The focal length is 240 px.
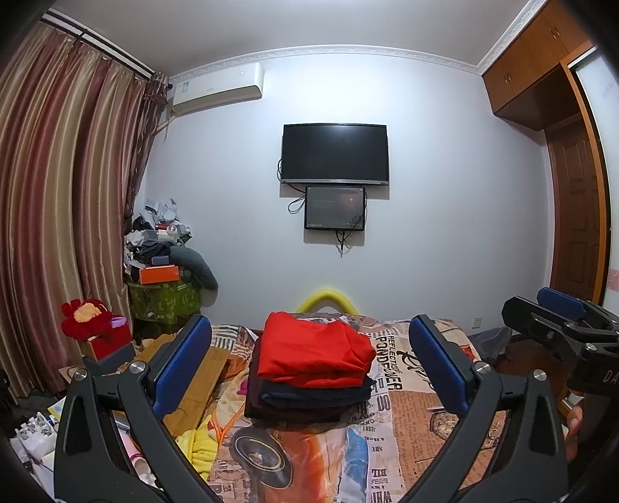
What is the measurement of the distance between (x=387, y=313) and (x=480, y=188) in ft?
4.00

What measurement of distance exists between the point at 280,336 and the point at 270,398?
138 millimetres

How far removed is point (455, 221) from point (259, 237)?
1.46 meters

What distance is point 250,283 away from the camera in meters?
1.74

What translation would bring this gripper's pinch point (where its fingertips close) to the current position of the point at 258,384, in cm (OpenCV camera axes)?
(-10.9, 25.1, 30.5)

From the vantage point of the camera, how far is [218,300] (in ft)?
5.84

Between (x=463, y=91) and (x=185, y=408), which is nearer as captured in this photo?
(x=185, y=408)

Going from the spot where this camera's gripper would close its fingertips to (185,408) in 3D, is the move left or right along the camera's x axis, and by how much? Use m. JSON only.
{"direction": "left", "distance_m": 0.362}

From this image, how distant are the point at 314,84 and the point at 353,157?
72.4 cm

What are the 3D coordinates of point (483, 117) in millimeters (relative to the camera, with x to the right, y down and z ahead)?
(1481, -1126, 1385)

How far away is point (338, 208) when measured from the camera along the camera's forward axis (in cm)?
153.7

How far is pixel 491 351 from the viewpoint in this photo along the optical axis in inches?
47.32

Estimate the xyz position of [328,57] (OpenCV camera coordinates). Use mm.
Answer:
(156, -1587, 1495)

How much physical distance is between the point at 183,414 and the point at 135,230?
1.68 m

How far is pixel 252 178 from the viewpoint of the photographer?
5.459 ft

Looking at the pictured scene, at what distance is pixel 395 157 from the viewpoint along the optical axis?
152.8 centimetres

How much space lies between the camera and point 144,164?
166.6 centimetres

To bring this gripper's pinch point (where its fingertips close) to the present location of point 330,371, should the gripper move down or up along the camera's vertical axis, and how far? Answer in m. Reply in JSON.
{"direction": "down", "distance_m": 0.199}

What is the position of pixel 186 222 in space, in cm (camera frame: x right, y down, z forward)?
(-101.4, -22.2, 175.9)

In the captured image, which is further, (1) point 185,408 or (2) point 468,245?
(2) point 468,245

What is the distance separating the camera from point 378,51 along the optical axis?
4.679 feet

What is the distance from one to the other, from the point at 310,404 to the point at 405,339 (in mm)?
525

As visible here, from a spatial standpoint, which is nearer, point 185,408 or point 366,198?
point 185,408

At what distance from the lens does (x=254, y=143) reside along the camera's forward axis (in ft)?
5.38

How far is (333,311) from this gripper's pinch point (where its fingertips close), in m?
1.58
